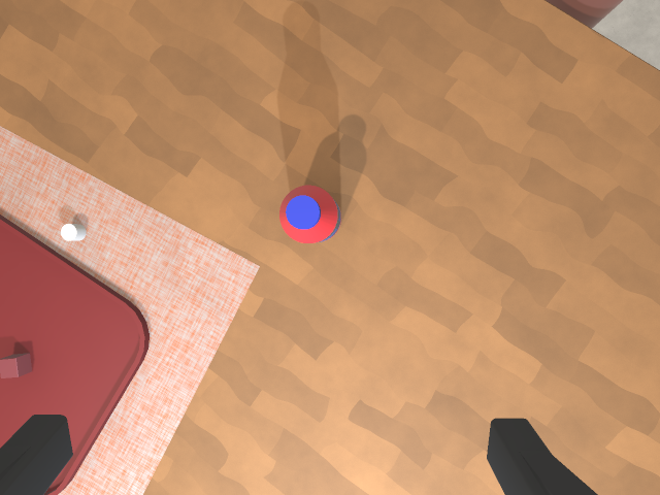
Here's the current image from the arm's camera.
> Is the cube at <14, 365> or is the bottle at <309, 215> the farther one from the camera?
The cube.
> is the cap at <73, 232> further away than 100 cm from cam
Nope.
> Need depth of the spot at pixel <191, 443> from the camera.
54.0 cm.
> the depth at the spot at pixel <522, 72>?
50.0 cm.
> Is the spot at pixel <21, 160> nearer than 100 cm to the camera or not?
Yep.
